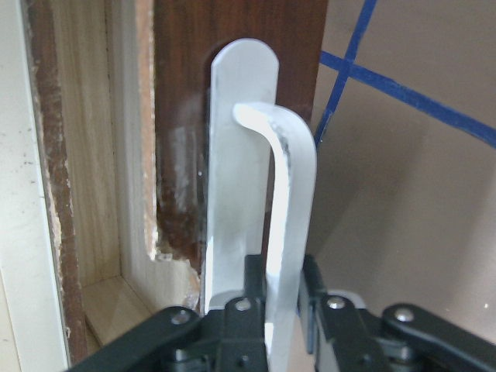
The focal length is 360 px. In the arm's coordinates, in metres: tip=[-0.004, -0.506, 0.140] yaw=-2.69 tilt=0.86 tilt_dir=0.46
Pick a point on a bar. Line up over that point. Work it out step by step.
Bar: pixel (291, 201)
Spot straight below the gripper: (432, 210)
Gap right in the picture ≈ 0.024 m, ignoring height (the point only appears left of the landing spot because of the viewpoint)
Gap up in the picture ≈ 0.041 m
Picture right, in the arm's axes = (cos(yaw), sin(yaw)) = (cos(-2.69), sin(-2.69)) = (-0.900, -0.436)
Picture up, in the arm's axes = (-sin(yaw), cos(yaw)) = (0.436, -0.900)
Move = gap right × picture right + gap up × picture up = 0.024 × (-0.900, -0.436) + 0.041 × (0.436, -0.900) = (-0.004, -0.047) m
Target = tip + move = (-0.004, -0.506) + (-0.004, -0.047) = (-0.008, -0.553) m
Distance to move = √((-0.004)² + (-0.047)²) = 0.047 m
Lined up already (within 0.02 m)? 0.047 ≥ 0.02, so no
